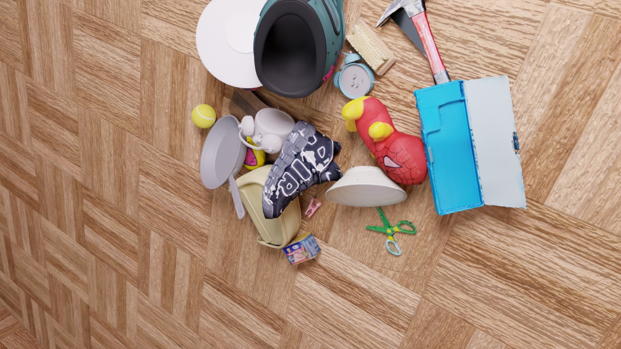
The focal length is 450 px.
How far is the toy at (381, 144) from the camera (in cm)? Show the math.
Opposite edges: (353, 99), (423, 182)
Real size across the view ≈ 22.1 cm
Size in pixels = √((423 - 353)² + (182 - 99)²) = 109 px
Distance from the camera = focal length × real size / size in pixels = 450 × 22.1 / 109 = 91.2 cm
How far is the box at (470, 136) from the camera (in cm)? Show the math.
Opposite edges: (459, 80), (479, 207)
Real size across the view ≈ 23.7 cm
Size in pixels = √((479 - 459)² + (207 - 80)²) = 129 px
Distance from the camera = focal length × real size / size in pixels = 450 × 23.7 / 129 = 82.7 cm
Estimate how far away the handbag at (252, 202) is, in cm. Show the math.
Opposite edges: (258, 168), (287, 244)
Real size across the view ≈ 21.3 cm
Size in pixels = √((287 - 258)² + (244 - 168)²) = 81 px
Distance from the camera = focal length × real size / size in pixels = 450 × 21.3 / 81 = 118.3 cm
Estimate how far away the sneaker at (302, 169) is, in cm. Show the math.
Opposite edges: (319, 131), (266, 218)
Real size across the view ≈ 23.0 cm
Size in pixels = √((319 - 266)² + (218 - 131)²) = 102 px
Distance from the camera = focal length × real size / size in pixels = 450 × 23.0 / 102 = 101.5 cm
